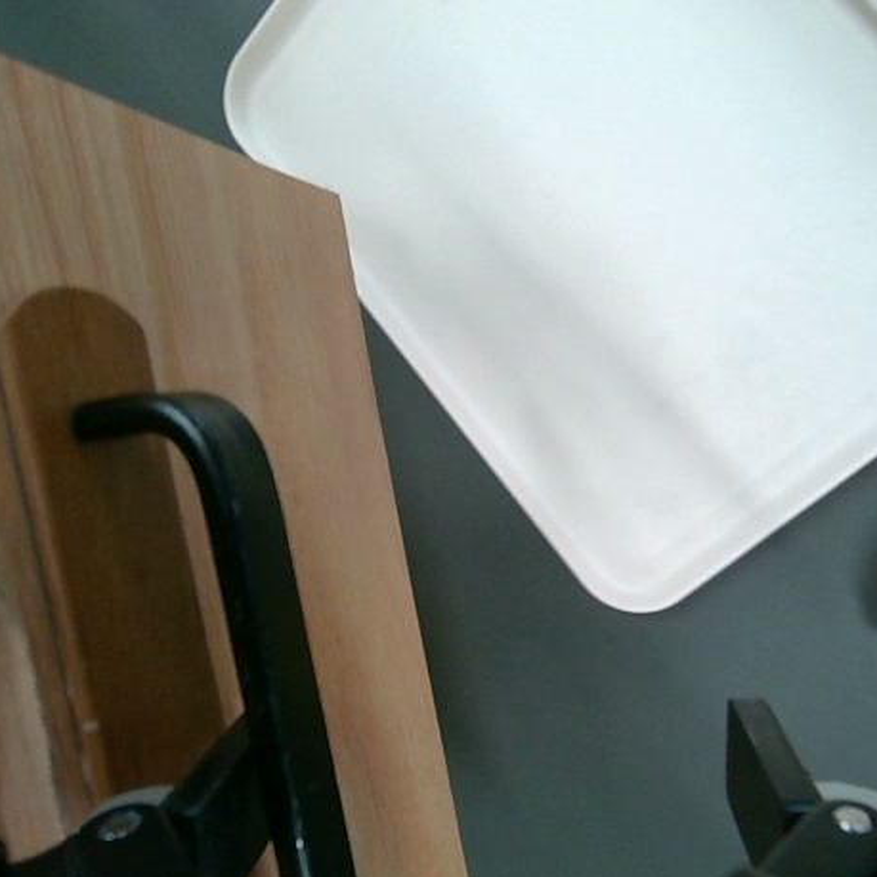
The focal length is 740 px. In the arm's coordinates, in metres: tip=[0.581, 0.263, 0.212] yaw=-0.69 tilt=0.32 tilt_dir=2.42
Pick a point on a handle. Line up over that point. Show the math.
Handle: at (245, 555)
Going straight down, the gripper lands at: (678, 509)
Offset right in the image ≈ -0.024 m
Offset up in the image ≈ 0.044 m, after correcting for the viewing angle (in raw pixels, the point is below the landing spot)
Image right, in the arm's axes = (cos(yaw), sin(yaw)) = (cos(-0.69), sin(-0.69)) = (0.771, -0.637)
Image up, in the arm's axes = (-sin(yaw), cos(yaw)) = (0.637, 0.771)
Move = offset right × image right + offset up × image up = -0.024 × (0.771, -0.637) + 0.044 × (0.637, 0.771) = (0.010, 0.049) m
New position = tip + move = (0.581, 0.263) + (0.010, 0.049) = (0.591, 0.312) m
Distance to move = √(0.010² + 0.049²) = 0.050 m
Lined up before the move (within 0.02 m)? 0.050 ≥ 0.02, so no
